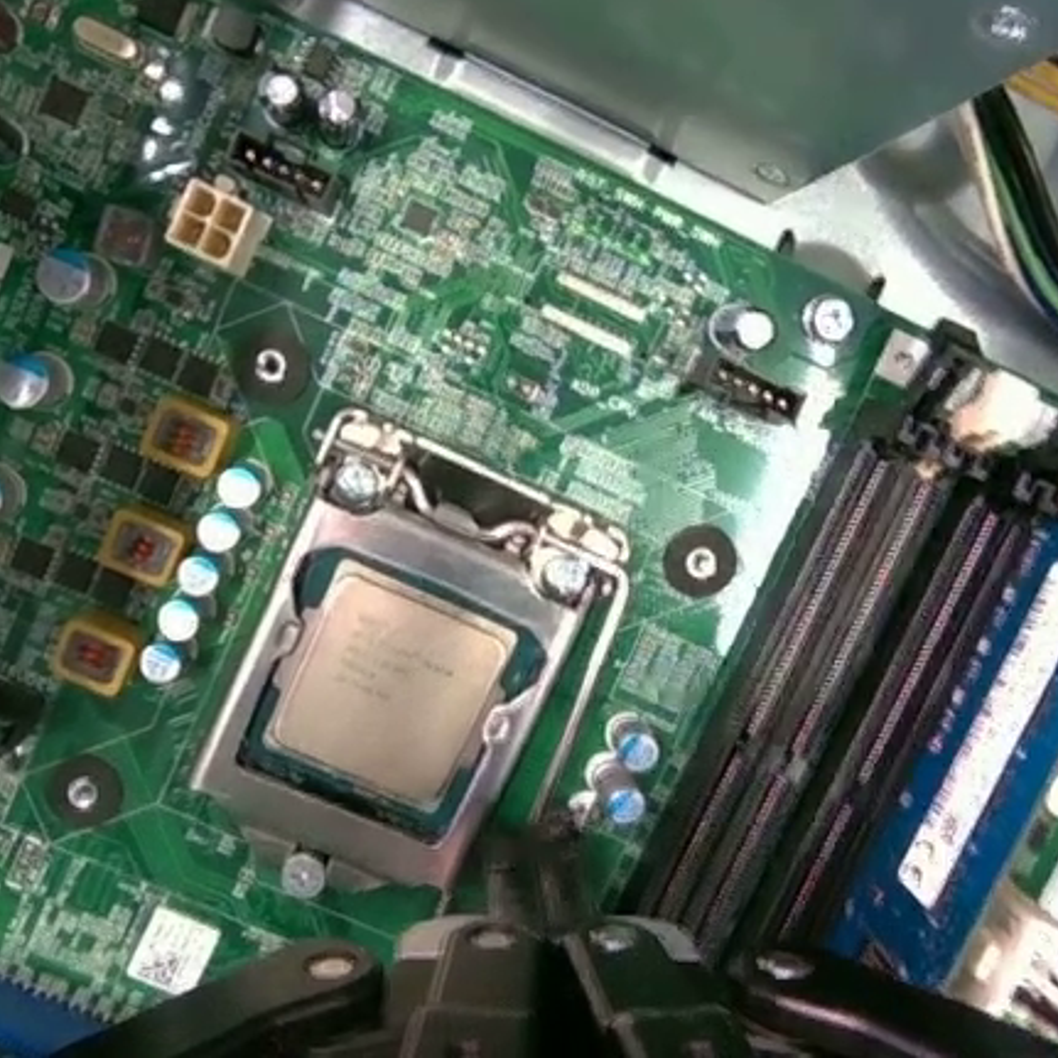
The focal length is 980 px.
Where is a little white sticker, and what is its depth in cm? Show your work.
Position in the image: (177, 946)
Edge pixels: (140, 939), (205, 967)
Size in the image = √((205 - 140)² + (967 - 939)²) = 71 px
Actual size ≈ 1.2 cm
Depth = focal length × actual size / size in the image = 980 × 1.2 / 71 = 16.6 cm
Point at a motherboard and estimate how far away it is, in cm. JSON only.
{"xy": [261, 487], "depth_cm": 15.2}
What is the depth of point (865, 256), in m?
0.165
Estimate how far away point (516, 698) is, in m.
0.154
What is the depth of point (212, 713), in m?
0.155
